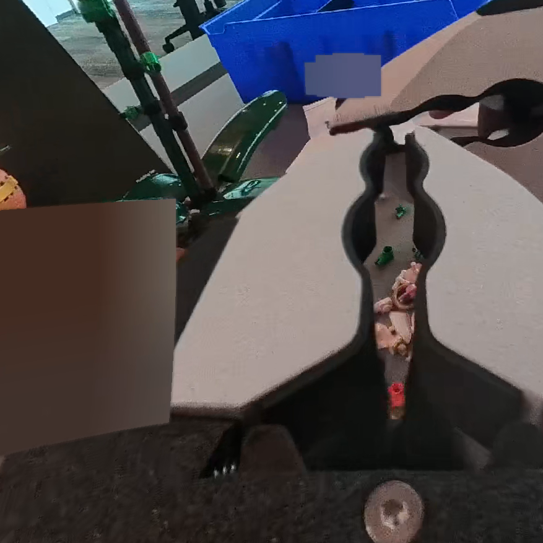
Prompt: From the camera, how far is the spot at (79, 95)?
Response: 14 inches.

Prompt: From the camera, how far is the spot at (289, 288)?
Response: 3 inches.

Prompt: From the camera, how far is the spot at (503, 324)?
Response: 3 inches.

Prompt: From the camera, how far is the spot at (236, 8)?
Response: 22 inches.

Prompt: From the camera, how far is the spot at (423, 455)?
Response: 10 inches.

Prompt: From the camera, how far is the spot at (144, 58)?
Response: 9 inches.

